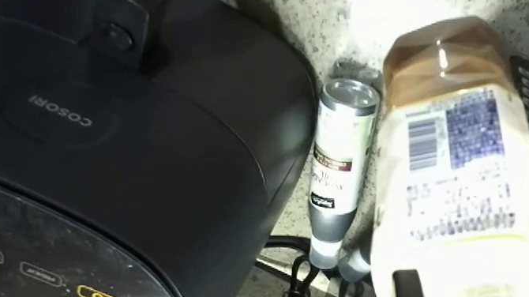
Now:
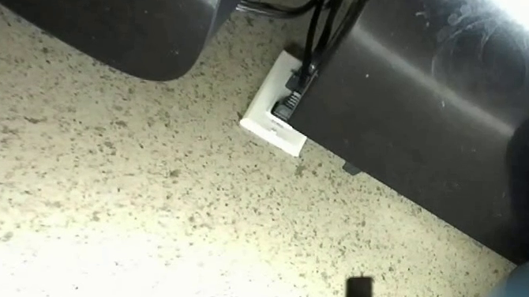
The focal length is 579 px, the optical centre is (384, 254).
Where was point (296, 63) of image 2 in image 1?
out of view
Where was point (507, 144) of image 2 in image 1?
out of view
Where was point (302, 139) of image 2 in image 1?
out of view
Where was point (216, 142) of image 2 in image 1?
out of view
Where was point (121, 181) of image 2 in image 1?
out of view
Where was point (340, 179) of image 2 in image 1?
out of view
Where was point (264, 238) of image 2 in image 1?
out of view
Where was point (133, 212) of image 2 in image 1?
out of view
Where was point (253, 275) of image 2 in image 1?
out of view
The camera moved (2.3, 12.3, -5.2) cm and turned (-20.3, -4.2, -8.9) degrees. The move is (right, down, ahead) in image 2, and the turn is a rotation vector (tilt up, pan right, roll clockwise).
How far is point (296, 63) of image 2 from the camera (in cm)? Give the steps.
Same point in image 1: out of view, so can't triangulate
Depth ≈ 67.0 cm
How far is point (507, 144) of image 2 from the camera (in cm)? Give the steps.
Same point in image 1: out of view, so can't triangulate
Depth ≈ 48.5 cm
